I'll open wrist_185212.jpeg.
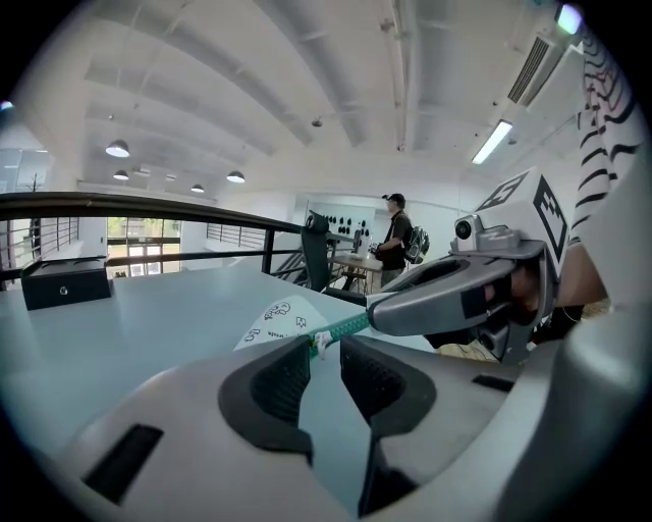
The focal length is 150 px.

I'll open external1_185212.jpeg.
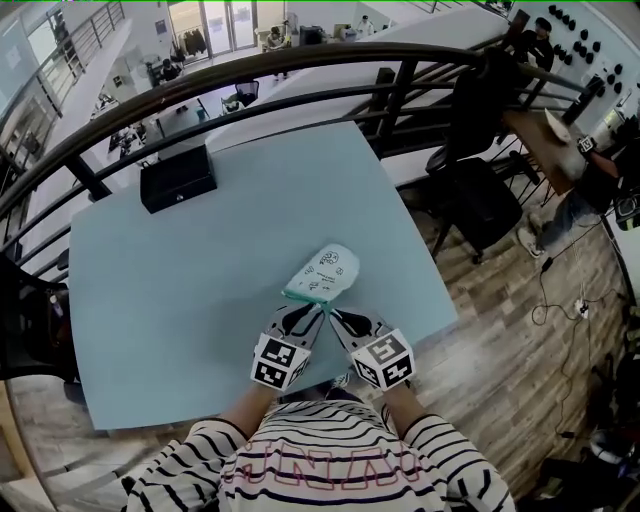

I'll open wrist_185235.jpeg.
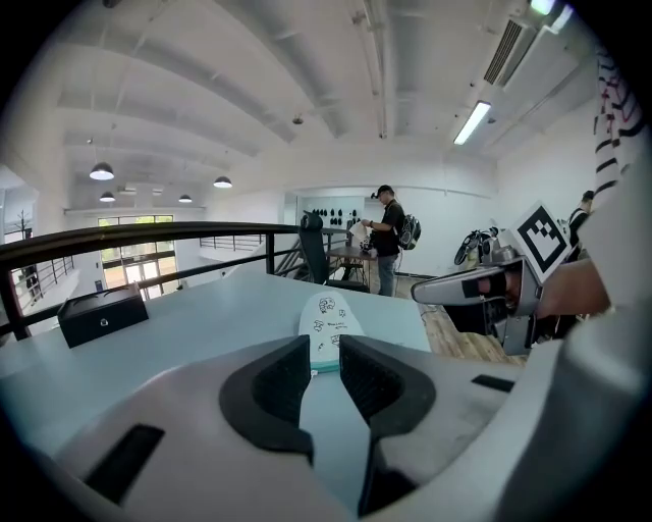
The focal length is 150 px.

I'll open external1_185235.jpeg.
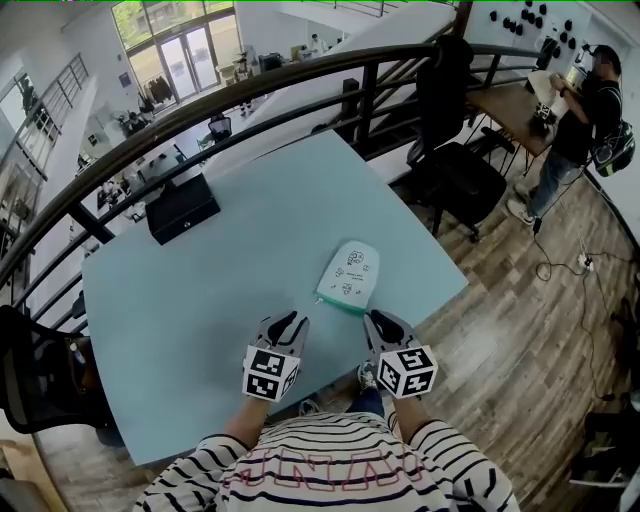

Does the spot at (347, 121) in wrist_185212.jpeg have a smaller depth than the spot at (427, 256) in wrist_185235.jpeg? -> Yes
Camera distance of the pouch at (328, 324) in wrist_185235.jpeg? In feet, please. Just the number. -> 1.0
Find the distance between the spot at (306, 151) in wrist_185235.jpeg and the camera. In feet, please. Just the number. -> 13.7
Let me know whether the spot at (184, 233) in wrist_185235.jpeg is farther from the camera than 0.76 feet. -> Yes
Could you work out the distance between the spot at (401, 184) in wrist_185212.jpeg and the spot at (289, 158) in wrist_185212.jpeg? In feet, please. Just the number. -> 12.2
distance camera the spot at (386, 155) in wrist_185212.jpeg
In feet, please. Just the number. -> 11.7
